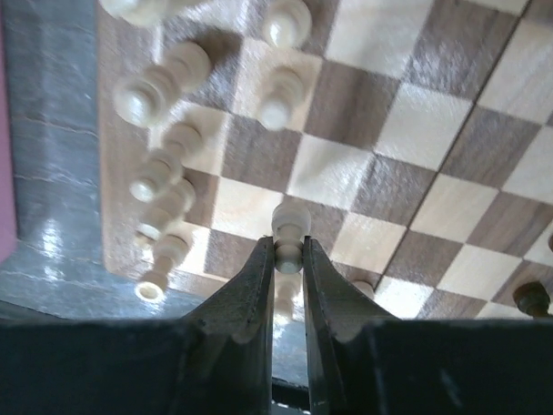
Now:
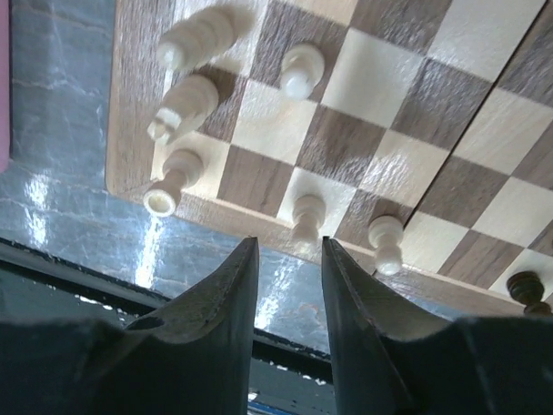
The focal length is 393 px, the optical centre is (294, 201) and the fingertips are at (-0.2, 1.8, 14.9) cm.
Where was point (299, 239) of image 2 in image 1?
[277, 313]
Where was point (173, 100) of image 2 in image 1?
[152, 214]
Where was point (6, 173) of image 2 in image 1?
[15, 251]
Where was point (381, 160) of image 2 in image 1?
[346, 237]
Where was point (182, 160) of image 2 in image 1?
[168, 247]
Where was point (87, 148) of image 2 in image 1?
[86, 228]
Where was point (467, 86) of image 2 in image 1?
[413, 175]
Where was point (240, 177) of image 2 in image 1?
[222, 254]
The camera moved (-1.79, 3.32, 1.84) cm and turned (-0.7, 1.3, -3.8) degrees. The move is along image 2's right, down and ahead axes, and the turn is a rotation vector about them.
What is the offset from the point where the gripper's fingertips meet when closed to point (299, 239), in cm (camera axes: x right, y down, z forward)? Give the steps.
In image 1: (277, 313)
Lens distortion: small
With the camera's turn undone = (277, 313) rotated by (0.7, -1.3, 3.8) degrees = (261, 306)
Shift in y = 306 - 239 = 67 px
Pixels from centre = 306 - 201 = 105 px
Depth = (focal length · move down - pixels from centre · move ahead) / shift = (393 · 3.32 - 105 · 1.84) / 67 = (1304.76 - 193.2) / 67 = 1111.56 / 67 = 16.6 cm
Right of the camera = (x - centre x) · depth / focal length = (299 - 294) · 16.6 / 393 = 0.2 cm
Down from the camera = (y - centre y) · depth / focal length = (239 - 201) · 16.6 / 393 = 1.6 cm
Offset = (right, down, depth) - fingertips = (0.2, 1.6, 16.6) - (-0.2, 1.8, 14.9) = (0.4, -0.2, 1.7) cm
If I closed now, would that point be between the fingertips? maybe
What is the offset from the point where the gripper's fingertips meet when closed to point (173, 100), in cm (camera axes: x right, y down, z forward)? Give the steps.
In image 1: (152, 214)
Lens distortion: small
With the camera's turn undone = (152, 214) rotated by (0.7, -1.3, 3.8) degrees = (141, 199)
Shift in y = 199 - 100 = 99 px
Pixels from centre = 199 - 201 = -2 px
Depth = (focal length · move down - pixels from centre · move ahead) / shift = (393 · 3.32 - (-2) · 1.84) / 99 = (1304.76 - (-3.68)) / 99 = 1308.44 / 99 = 13.2 cm
Right of the camera = (x - centre x) · depth / focal length = (173 - 294) · 13.2 / 393 = -4.1 cm
Down from the camera = (y - centre y) · depth / focal length = (100 - 201) · 13.2 / 393 = -3.4 cm
Offset = (right, down, depth) - fingertips = (-4.1, -3.4, 13.2) - (-0.2, 1.8, 14.9) = (-3.9, -5.2, -1.7) cm
If I closed now, would that point be between the fingertips? no
